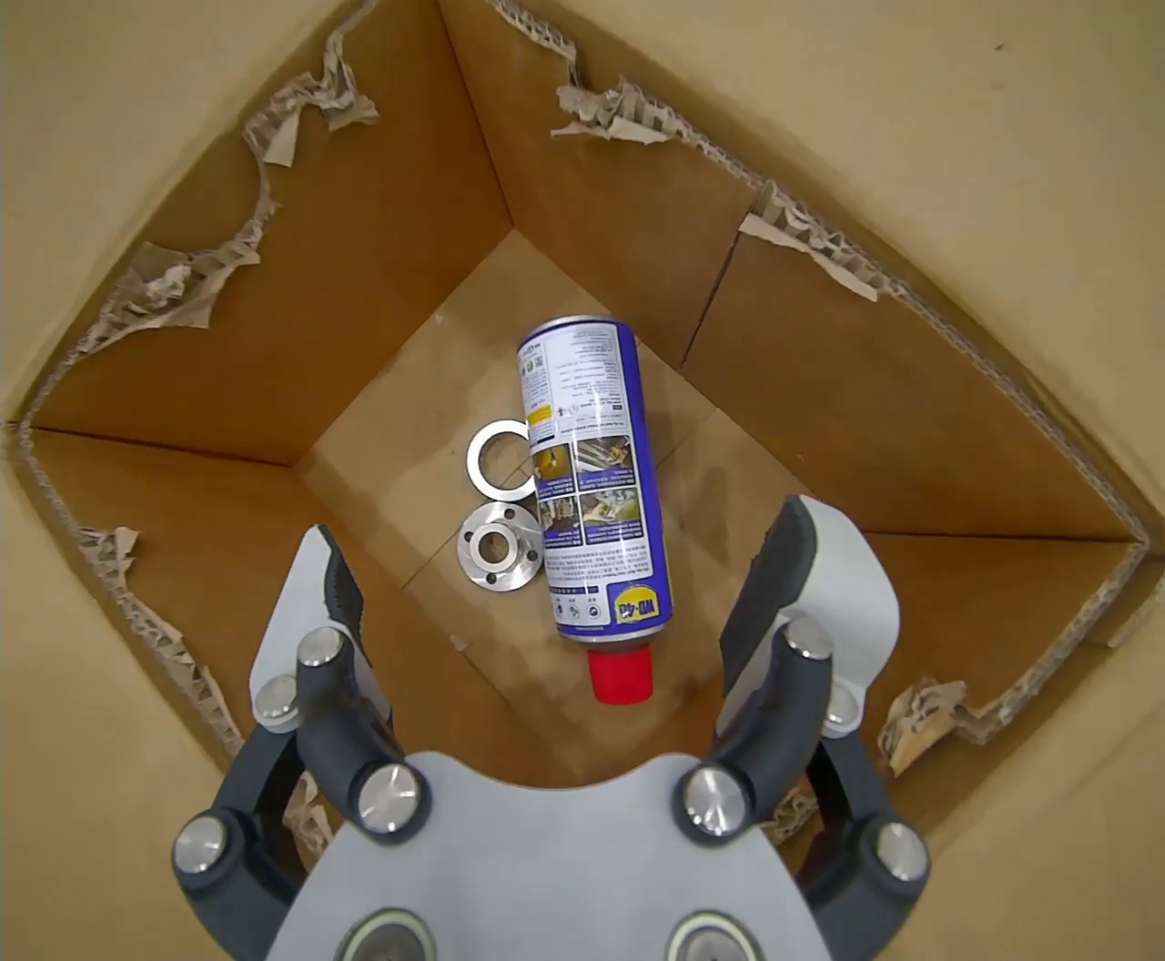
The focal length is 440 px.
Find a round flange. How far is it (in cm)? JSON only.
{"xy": [500, 547], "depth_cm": 28.1}
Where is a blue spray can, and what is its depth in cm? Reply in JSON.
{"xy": [592, 483], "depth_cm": 20.3}
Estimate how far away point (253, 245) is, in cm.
17.3
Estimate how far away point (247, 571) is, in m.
0.20
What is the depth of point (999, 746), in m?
0.11
